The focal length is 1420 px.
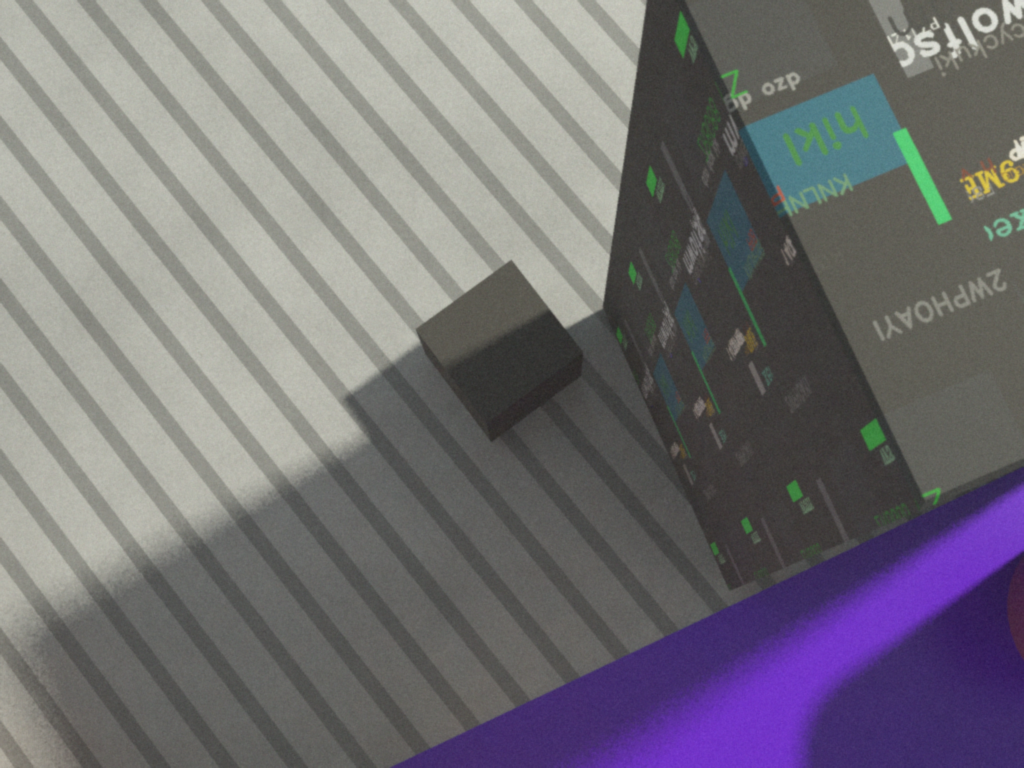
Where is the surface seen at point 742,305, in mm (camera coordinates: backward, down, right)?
(-199, -11, 32)

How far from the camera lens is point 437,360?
314 mm

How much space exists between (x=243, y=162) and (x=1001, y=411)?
232 millimetres

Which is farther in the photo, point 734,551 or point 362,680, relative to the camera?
point 362,680

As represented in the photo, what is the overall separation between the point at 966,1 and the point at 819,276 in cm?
3.8

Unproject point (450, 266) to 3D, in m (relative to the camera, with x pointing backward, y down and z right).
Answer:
(-0.341, -0.028, -0.015)

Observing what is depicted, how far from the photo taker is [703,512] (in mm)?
313

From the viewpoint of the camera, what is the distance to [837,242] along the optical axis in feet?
0.531

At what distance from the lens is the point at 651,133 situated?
0.211m

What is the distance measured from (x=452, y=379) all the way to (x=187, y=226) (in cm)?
8.3

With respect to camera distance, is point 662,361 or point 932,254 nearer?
point 932,254

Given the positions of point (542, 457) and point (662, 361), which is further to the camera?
point (542, 457)

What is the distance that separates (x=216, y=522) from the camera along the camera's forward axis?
0.331 metres

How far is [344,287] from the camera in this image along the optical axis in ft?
1.119

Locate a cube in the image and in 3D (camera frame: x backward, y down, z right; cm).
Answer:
(501, 350), at (-31.0, -0.7, -0.2)

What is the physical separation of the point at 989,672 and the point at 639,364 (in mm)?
105

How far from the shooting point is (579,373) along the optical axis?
33.1 centimetres

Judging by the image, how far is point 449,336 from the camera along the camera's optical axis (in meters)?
0.311
